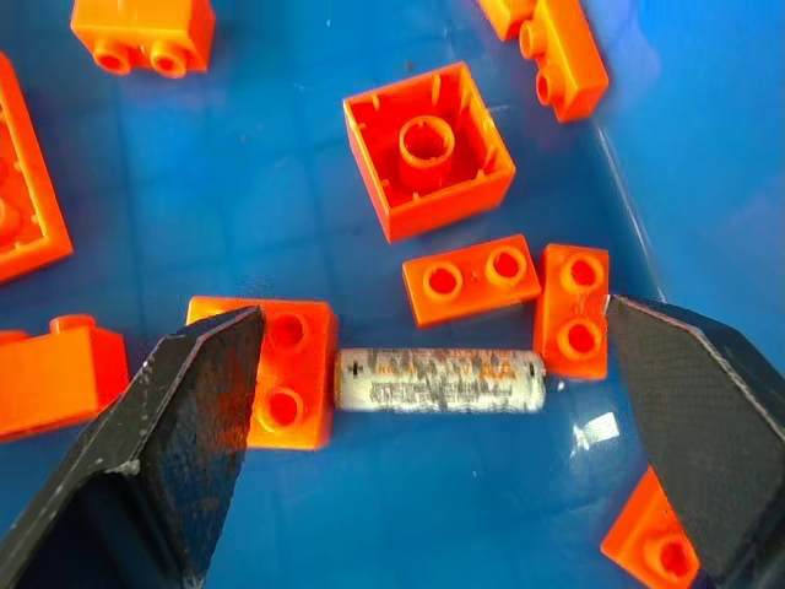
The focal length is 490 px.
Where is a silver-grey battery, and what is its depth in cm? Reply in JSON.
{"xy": [407, 381], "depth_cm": 10.7}
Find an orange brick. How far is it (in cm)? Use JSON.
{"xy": [483, 276], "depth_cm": 11.3}
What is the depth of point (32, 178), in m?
0.116
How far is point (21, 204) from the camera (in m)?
0.116
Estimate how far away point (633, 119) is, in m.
0.120
